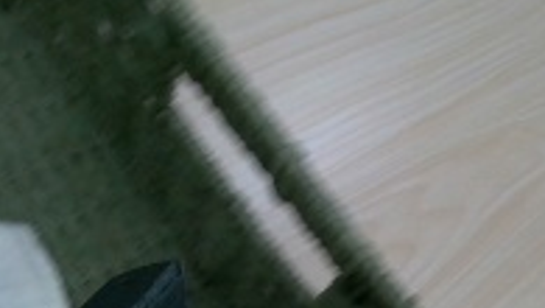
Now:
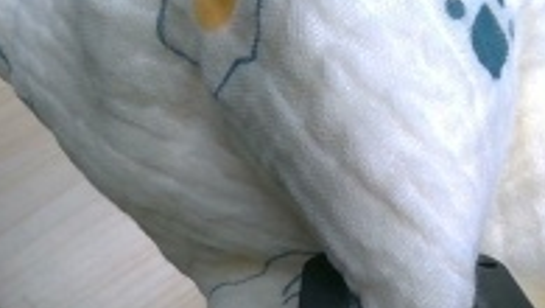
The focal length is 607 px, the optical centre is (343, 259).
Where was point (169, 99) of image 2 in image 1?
out of view
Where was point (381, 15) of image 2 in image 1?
out of view
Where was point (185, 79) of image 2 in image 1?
out of view
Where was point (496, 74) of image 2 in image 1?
out of view
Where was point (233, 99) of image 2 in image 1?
out of view
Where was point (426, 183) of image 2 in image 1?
out of view
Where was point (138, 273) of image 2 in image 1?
hidden
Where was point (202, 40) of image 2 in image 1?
out of view
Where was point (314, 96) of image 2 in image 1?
out of view
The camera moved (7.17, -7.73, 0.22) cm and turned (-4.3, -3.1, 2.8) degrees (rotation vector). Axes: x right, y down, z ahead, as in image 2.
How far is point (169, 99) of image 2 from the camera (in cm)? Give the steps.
In image 1: out of view, so can't triangulate
Depth by eye ≈ 9.1 cm
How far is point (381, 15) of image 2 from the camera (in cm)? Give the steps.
In image 1: out of view, so can't triangulate
Depth by eye ≈ 7.7 cm
